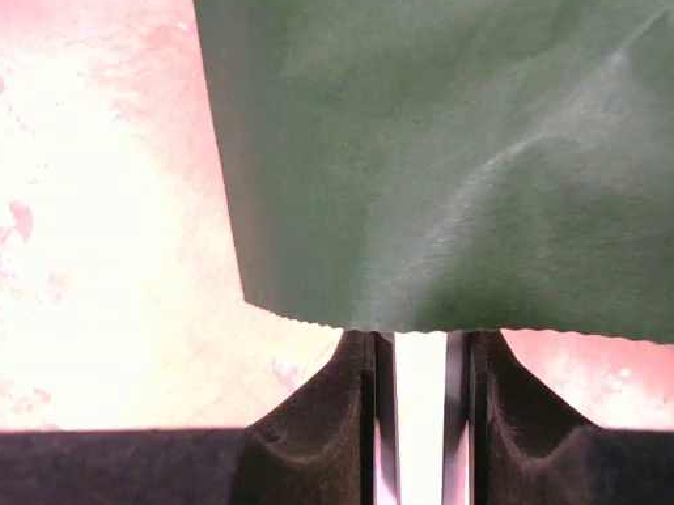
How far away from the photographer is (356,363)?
106 millimetres

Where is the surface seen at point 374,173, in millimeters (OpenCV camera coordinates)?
(6, -12, 87)

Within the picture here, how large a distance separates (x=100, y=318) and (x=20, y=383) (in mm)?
76

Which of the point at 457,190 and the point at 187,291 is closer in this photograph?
the point at 457,190

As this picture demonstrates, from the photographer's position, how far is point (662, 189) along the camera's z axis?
73 millimetres

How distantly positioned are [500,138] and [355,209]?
25 mm

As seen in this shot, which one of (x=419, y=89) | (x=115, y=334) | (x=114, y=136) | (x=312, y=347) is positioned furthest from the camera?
(x=115, y=334)

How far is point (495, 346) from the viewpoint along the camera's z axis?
0.112 metres

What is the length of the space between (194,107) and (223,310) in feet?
0.282

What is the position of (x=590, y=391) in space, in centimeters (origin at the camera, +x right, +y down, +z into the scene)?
(9.2, 5.1, 19.2)

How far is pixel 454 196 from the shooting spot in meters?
0.082

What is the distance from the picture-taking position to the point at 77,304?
0.297 meters

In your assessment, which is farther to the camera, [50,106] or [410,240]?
[50,106]

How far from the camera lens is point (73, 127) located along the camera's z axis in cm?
27.2

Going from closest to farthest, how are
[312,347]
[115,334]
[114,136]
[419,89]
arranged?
[419,89] → [312,347] → [114,136] → [115,334]

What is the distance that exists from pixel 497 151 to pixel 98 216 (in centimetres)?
23.7

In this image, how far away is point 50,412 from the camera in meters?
0.321

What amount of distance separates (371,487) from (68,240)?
22.9 centimetres

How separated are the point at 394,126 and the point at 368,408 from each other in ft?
0.168

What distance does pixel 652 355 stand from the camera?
18.0 centimetres

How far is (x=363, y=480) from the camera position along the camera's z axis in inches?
3.76

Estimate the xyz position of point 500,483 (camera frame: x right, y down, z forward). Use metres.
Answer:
(0.023, 0.032, 0.076)

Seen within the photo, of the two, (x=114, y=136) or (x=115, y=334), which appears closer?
(x=114, y=136)
